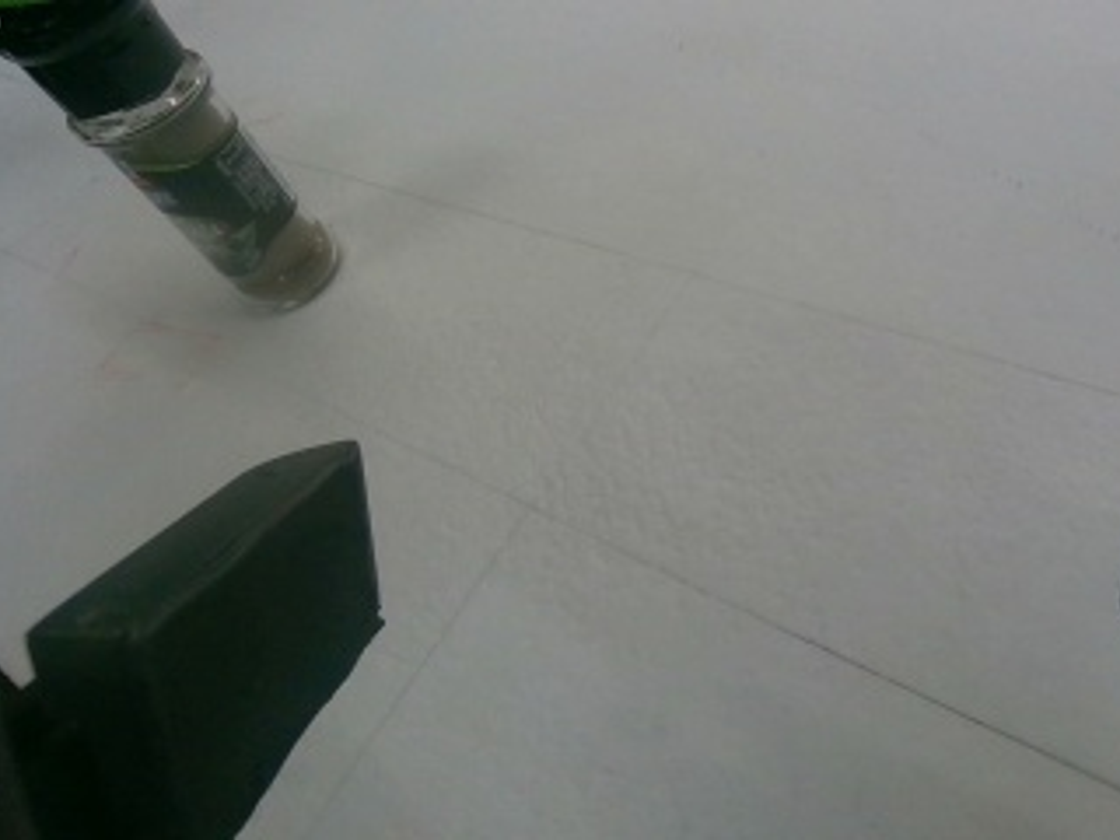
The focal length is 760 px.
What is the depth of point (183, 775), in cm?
5.8
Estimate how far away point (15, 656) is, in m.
0.217
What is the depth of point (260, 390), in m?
0.257
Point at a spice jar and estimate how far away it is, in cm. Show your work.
Pixel: (201, 159)
Edge pixels: (135, 178), (218, 99)
Apparent size = √((218 - 135)² + (178 - 99)²) = 115 px
Real size ≈ 3.4 cm
Depth = focal length × real size / apparent size = 760 × 3.4 / 115 = 22.5 cm
